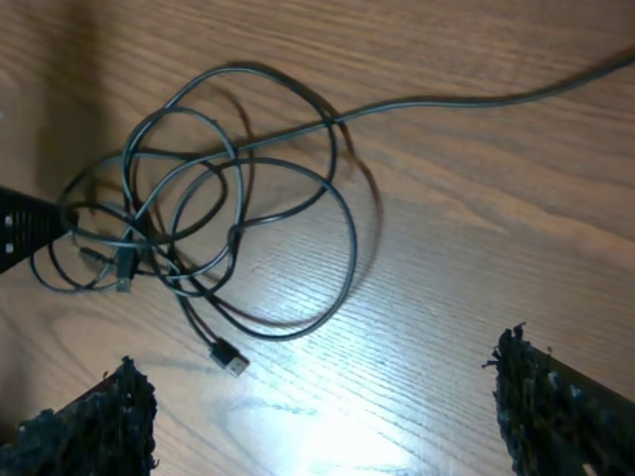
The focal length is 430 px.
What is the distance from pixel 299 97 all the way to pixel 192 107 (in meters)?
0.093

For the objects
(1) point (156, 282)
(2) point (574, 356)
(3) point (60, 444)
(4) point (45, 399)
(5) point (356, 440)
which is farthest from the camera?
(4) point (45, 399)

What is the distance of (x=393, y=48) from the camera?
0.952ft

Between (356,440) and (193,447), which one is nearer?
(356,440)

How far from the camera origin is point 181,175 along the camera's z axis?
35.6cm

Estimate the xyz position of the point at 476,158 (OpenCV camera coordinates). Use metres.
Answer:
(0.104, -0.052, 0.282)

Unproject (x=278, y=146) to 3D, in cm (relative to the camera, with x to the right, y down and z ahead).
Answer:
(-3.0, -7.0, 32.5)

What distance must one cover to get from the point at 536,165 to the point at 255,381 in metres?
0.264

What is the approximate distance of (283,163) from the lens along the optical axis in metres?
0.323

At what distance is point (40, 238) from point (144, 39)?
187 mm

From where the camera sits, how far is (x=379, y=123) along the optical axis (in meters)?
0.299

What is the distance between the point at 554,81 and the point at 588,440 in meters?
0.257

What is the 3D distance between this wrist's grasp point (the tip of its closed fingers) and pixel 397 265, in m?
0.221

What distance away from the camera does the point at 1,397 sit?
46.6cm

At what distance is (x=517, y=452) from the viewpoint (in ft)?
0.247

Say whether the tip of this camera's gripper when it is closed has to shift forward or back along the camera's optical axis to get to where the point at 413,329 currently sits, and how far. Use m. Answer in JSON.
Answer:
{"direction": "forward", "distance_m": 0.214}

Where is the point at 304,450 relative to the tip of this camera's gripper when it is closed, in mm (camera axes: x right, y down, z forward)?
(-8, 139, 255)

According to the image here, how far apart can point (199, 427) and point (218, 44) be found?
32.7 cm

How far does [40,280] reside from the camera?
422mm

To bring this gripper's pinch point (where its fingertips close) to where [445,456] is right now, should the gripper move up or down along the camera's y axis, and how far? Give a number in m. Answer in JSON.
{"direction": "down", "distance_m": 0.124}

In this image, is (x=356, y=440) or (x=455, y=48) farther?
(x=356, y=440)

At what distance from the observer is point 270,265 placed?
33.9 centimetres

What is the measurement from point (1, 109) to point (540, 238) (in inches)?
19.36

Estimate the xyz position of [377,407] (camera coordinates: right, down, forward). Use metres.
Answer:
(0.045, 0.128, 0.325)

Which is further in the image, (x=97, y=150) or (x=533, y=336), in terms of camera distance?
(x=97, y=150)

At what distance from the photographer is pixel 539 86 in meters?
0.266

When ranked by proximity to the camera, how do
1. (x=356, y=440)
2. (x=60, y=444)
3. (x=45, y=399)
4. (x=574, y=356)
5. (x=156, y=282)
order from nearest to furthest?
(x=60, y=444) < (x=574, y=356) < (x=356, y=440) < (x=156, y=282) < (x=45, y=399)
